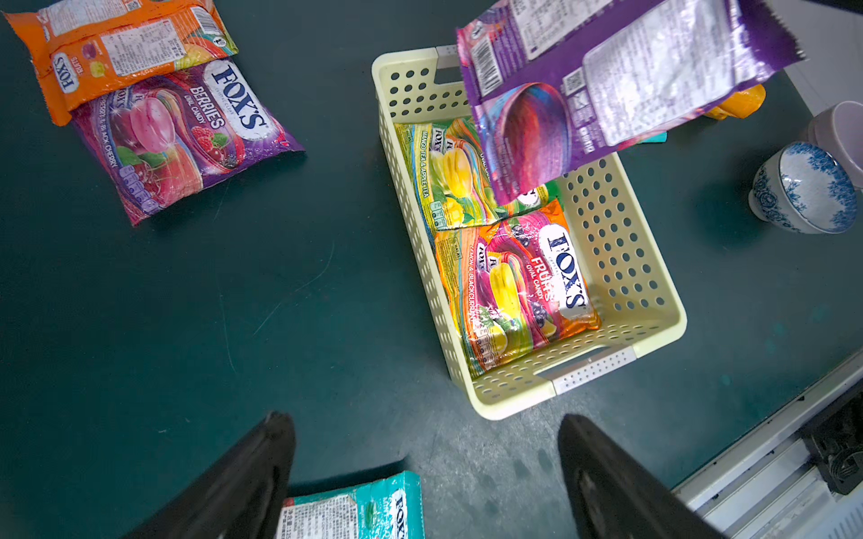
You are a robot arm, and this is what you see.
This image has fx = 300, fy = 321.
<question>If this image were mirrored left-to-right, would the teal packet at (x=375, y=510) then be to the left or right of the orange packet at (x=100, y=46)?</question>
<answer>Left.</answer>
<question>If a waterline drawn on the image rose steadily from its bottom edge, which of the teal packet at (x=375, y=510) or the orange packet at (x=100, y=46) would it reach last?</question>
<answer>The orange packet.</answer>
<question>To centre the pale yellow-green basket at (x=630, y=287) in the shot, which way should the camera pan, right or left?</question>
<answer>Right.</answer>
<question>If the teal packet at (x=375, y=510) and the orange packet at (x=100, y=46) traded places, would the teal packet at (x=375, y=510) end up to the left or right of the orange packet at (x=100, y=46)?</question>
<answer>Left.</answer>
